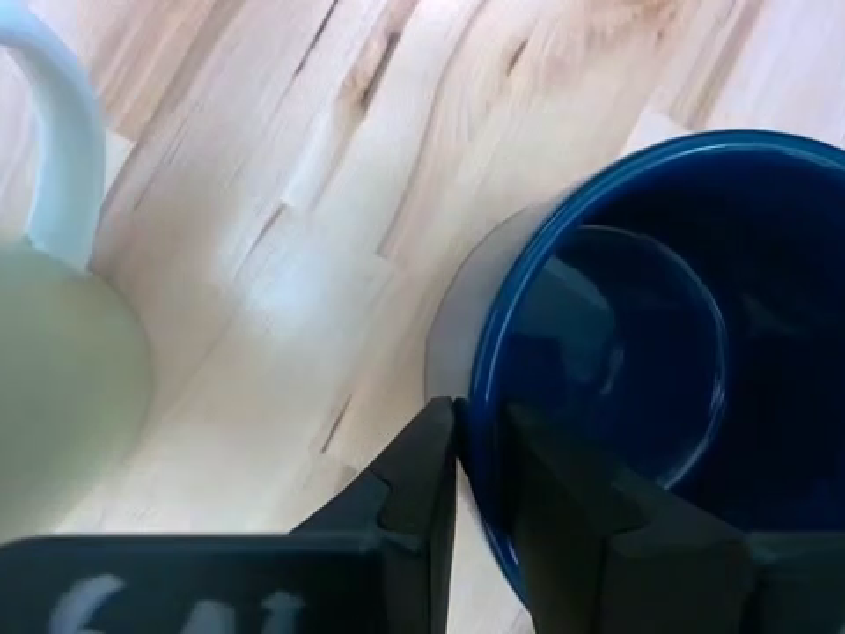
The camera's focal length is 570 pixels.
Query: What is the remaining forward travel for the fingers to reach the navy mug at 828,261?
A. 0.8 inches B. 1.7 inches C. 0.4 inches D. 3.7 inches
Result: A
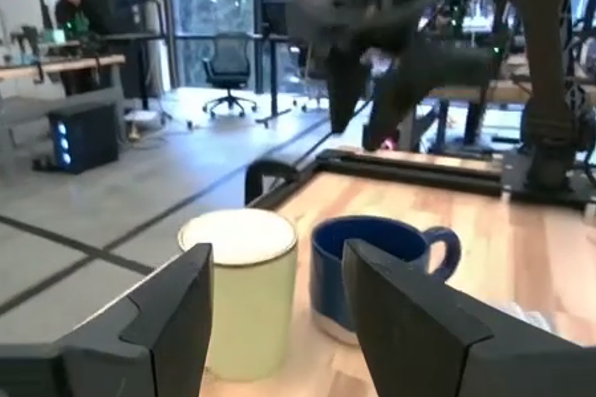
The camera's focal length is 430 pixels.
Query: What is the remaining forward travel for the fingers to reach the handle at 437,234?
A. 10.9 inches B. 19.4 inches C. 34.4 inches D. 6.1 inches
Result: A
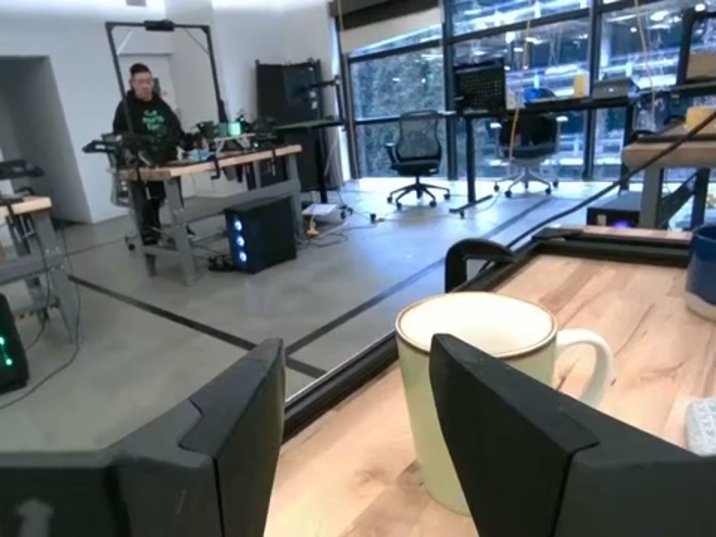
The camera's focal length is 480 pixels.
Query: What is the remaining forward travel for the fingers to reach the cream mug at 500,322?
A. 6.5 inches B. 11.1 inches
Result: A
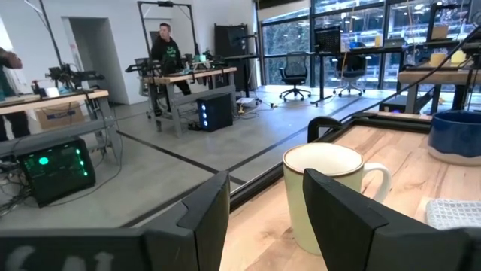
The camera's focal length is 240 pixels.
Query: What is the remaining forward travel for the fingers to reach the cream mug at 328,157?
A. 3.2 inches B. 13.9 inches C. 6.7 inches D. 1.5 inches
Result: C
